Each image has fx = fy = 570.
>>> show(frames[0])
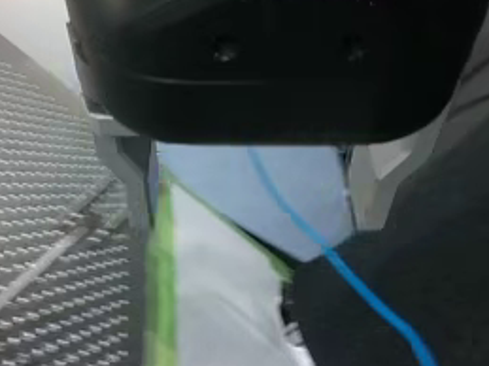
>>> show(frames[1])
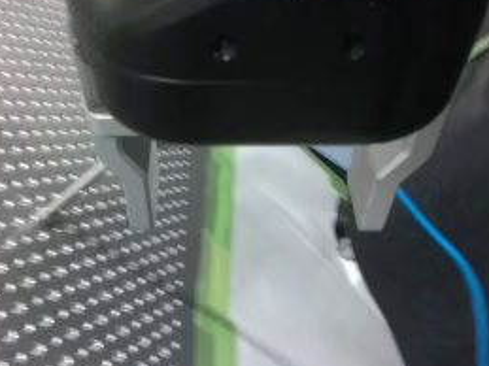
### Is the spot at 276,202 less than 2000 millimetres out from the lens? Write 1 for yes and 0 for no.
1

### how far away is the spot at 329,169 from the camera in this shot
Approximately 985 millimetres.

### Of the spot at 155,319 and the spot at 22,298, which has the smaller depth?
The spot at 22,298.

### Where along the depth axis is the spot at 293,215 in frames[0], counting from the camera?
Approximately 1046 millimetres.

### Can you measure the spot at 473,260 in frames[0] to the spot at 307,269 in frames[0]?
Approximately 280 millimetres.

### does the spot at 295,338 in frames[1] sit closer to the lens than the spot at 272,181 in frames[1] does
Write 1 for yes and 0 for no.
1

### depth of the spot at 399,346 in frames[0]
Approximately 788 millimetres.

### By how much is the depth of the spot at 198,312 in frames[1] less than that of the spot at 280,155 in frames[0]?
703 millimetres.

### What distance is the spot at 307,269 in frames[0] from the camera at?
Approximately 971 millimetres.

